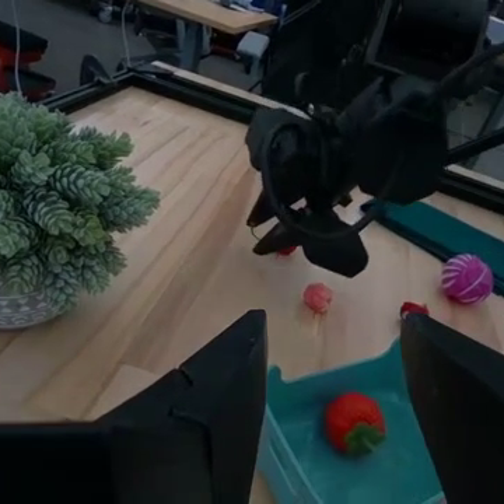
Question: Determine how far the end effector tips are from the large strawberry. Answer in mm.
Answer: 202

